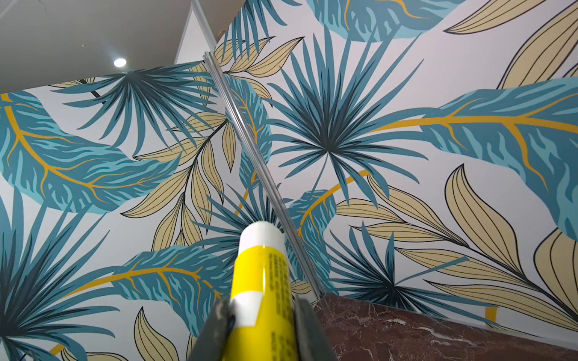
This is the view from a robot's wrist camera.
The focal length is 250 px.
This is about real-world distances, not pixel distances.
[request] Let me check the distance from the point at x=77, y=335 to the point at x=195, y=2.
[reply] 112.3 centimeters
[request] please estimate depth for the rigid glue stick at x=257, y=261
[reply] 10.4 centimeters
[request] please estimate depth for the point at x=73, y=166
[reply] 58.8 centimeters
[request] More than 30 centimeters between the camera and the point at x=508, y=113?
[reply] yes
